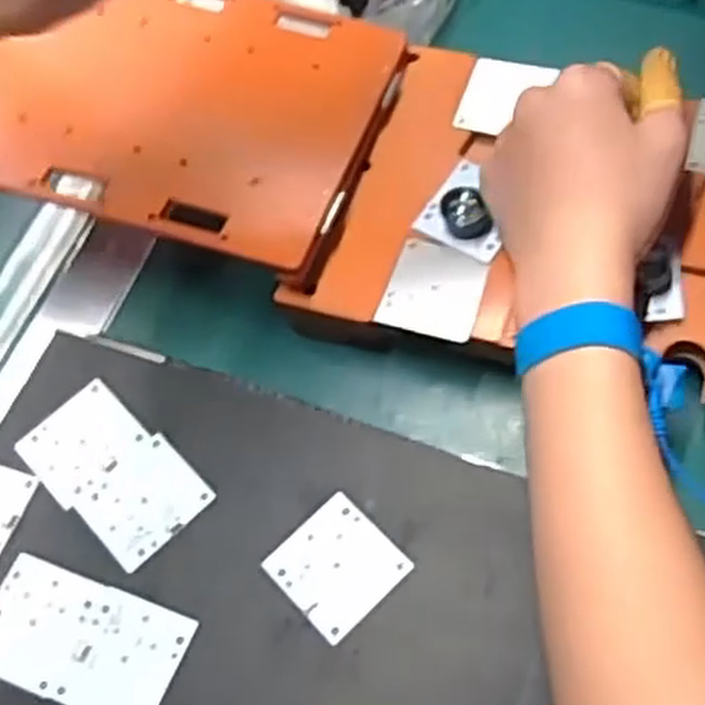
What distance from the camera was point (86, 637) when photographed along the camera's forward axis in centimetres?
37.2

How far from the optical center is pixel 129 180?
42.6 centimetres

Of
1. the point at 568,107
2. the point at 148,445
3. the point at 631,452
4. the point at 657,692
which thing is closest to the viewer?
the point at 657,692

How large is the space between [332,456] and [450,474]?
53mm

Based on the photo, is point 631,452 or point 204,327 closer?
point 631,452

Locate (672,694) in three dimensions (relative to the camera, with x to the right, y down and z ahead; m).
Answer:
(0.106, 0.113, 0.274)

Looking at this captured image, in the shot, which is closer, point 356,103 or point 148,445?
point 148,445

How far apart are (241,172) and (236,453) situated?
0.134 metres

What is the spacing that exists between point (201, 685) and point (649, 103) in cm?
30.6

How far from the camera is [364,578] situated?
0.359 m

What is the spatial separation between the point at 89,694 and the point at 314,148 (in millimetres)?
262

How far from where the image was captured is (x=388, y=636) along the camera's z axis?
34.8 centimetres

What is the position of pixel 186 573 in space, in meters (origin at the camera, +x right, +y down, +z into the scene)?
(-0.068, 0.093, 0.376)

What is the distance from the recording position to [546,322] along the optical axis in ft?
1.113

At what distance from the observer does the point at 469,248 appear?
41.2 cm

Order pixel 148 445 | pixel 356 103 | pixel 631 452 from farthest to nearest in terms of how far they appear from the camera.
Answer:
pixel 356 103 → pixel 148 445 → pixel 631 452

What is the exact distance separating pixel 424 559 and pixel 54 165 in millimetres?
253

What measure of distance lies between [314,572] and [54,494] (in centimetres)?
12.5

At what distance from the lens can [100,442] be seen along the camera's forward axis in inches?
16.27

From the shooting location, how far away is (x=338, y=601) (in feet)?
1.173

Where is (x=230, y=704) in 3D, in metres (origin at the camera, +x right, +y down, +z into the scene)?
(-0.046, 0.138, 0.349)

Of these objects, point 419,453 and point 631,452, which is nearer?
point 631,452

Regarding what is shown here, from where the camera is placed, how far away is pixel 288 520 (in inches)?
14.87
